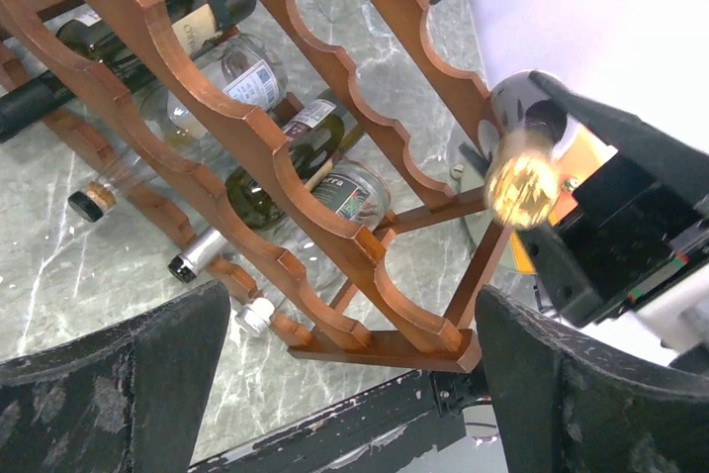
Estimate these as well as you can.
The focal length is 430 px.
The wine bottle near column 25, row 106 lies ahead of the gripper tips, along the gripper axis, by 9.0 inches.
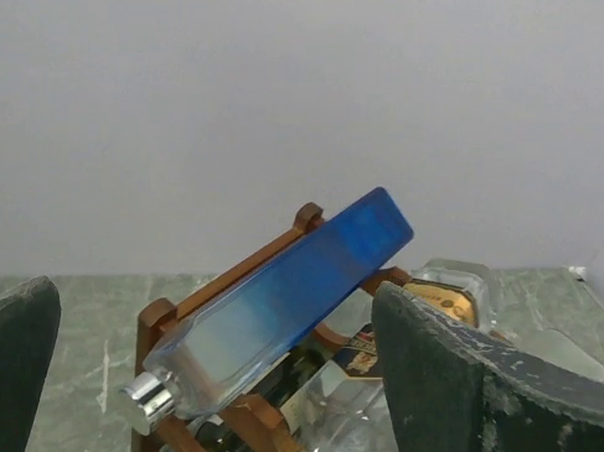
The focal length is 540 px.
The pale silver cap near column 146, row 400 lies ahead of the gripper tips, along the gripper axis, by 1.7 inches.
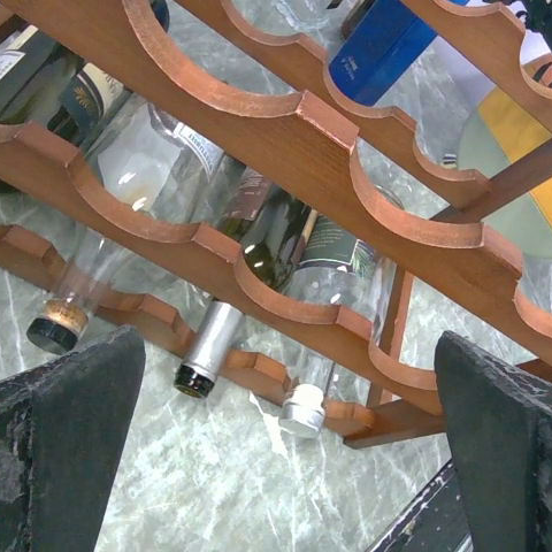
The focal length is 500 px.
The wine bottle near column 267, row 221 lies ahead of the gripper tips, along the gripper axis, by 8.0 inches.
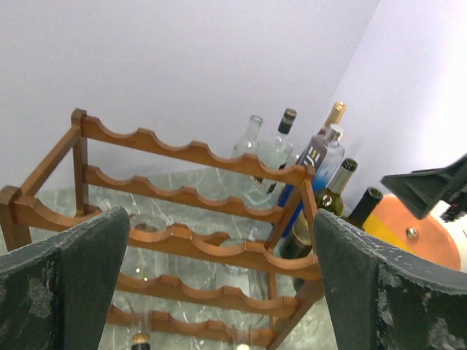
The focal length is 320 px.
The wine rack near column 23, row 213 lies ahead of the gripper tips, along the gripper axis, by 4.6 inches.
